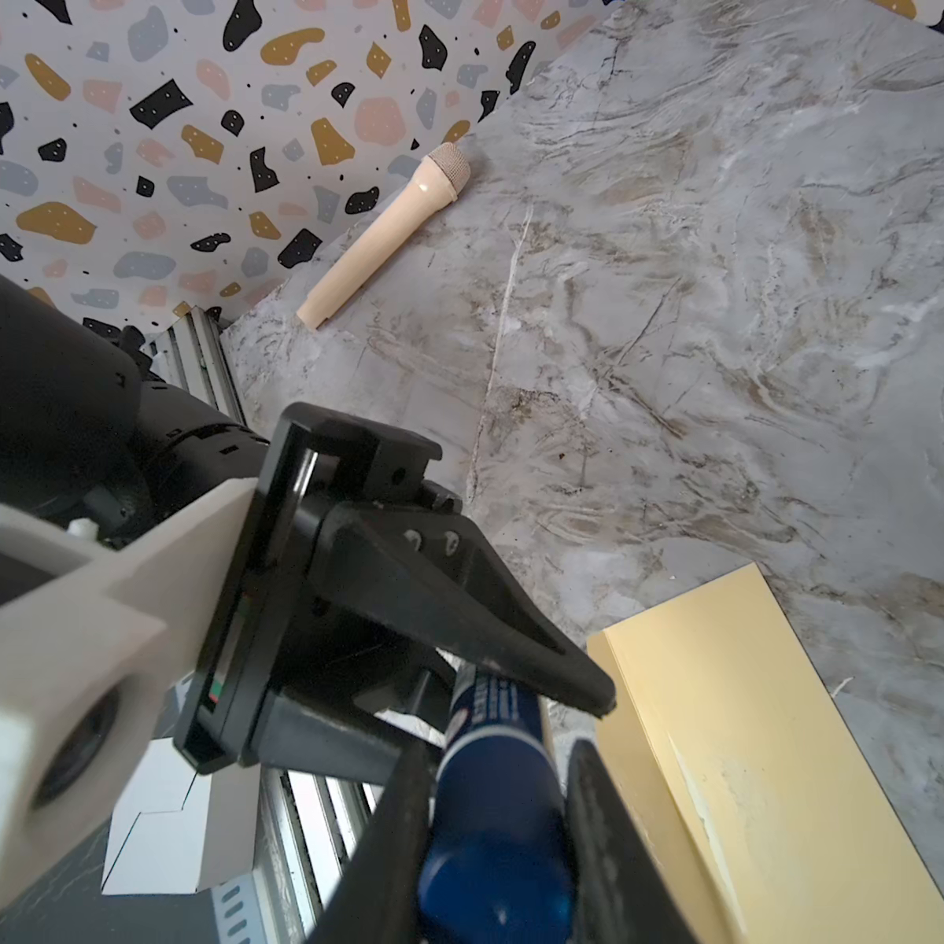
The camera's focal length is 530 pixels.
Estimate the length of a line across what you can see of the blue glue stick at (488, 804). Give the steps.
True size ≈ 1.9 cm
Endpoints: (435, 804), (562, 804)
Size in pixels = 562 - 435 = 127 px
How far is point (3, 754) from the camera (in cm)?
6.8
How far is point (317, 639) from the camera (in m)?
0.144
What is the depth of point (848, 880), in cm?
28.7
